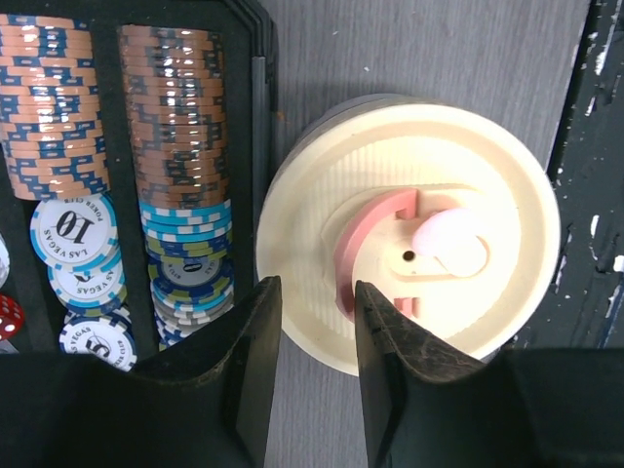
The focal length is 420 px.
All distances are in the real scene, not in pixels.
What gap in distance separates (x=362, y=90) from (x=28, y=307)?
20.0 cm

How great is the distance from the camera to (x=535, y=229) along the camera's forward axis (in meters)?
0.157

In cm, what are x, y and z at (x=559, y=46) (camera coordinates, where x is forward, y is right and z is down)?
(21.0, 12.6, -9.6)

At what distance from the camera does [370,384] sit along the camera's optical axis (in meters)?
0.099

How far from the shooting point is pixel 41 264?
0.206m

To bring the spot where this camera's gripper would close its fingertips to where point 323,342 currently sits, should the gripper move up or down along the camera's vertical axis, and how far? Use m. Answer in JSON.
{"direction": "down", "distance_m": 0.026}

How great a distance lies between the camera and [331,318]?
17.6cm

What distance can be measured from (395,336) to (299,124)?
161mm

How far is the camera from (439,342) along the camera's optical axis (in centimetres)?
8.7

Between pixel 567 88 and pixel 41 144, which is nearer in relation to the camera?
pixel 41 144

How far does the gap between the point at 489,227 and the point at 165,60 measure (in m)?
0.134

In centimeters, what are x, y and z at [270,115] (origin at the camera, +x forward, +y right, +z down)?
(19.0, -1.8, -5.3)

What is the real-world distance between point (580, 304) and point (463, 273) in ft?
0.517

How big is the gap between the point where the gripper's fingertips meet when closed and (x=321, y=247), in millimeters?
20

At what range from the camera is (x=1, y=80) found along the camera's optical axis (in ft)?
0.511

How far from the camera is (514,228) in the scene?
0.527ft

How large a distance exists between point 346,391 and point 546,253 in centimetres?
18.2

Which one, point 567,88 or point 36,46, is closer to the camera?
point 36,46

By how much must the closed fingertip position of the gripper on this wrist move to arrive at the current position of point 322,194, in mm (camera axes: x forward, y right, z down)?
(7, 2, -33)

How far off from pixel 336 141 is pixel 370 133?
12 millimetres

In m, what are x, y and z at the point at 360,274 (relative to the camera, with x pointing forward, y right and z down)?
(0.162, 0.019, 0.016)

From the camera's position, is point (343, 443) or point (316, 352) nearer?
point (316, 352)

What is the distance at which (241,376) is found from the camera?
77mm

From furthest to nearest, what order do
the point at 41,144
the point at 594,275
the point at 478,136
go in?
1. the point at 594,275
2. the point at 41,144
3. the point at 478,136

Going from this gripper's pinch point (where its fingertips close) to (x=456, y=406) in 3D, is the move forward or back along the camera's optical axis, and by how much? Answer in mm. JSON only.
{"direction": "back", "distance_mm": 103}

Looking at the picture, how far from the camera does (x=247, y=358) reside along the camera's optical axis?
83mm

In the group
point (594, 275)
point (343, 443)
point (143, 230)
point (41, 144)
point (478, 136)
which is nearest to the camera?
point (478, 136)
